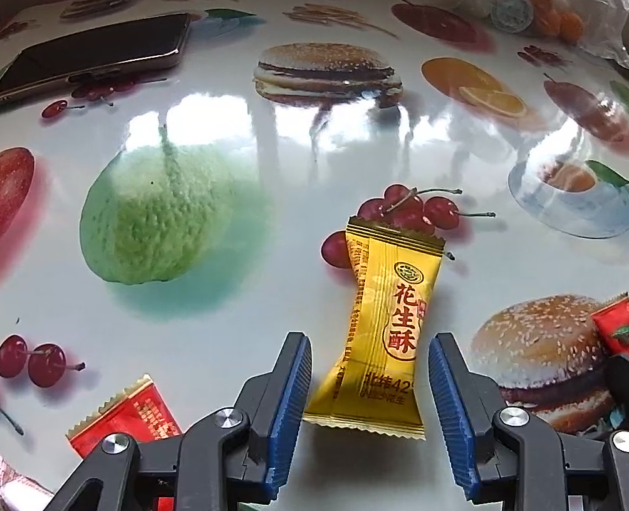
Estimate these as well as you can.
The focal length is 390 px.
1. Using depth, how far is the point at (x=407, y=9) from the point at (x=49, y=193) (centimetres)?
33.0 centimetres
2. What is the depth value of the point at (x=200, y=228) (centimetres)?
15.7 centimetres
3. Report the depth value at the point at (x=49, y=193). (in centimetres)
16.0 centimetres
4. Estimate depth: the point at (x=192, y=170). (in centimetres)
17.3 centimetres
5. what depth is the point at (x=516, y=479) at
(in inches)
2.2 inches
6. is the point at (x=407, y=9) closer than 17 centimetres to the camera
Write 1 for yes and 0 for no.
0
